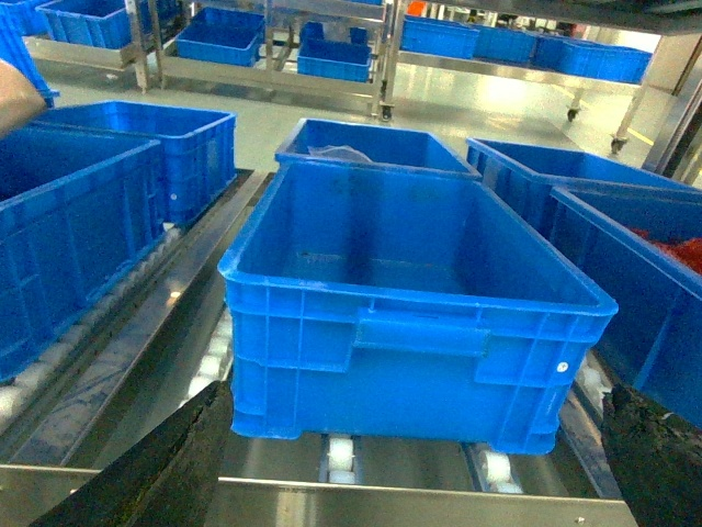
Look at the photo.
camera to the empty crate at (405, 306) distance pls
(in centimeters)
33.3 cm
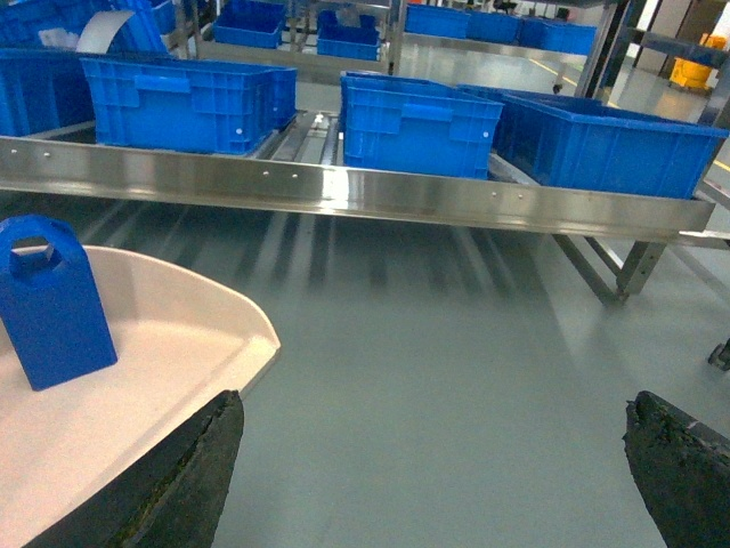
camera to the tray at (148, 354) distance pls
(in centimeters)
28.5 cm
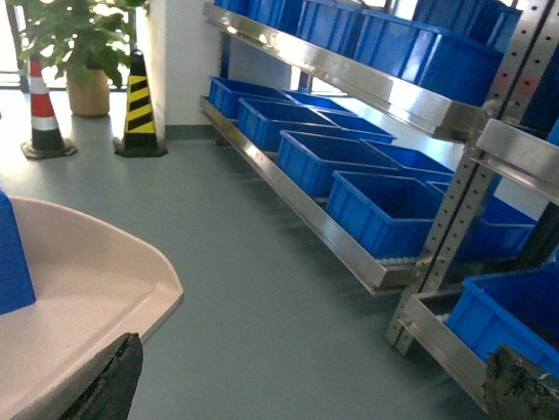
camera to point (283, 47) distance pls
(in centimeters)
187.1 cm
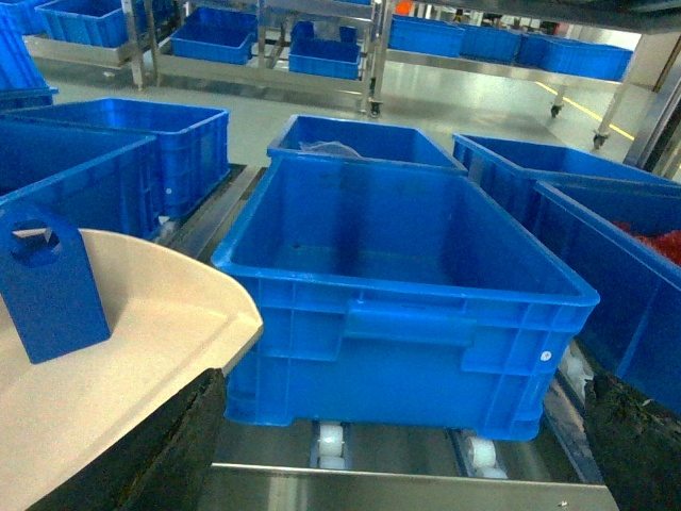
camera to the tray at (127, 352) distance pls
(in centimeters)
27.7 cm
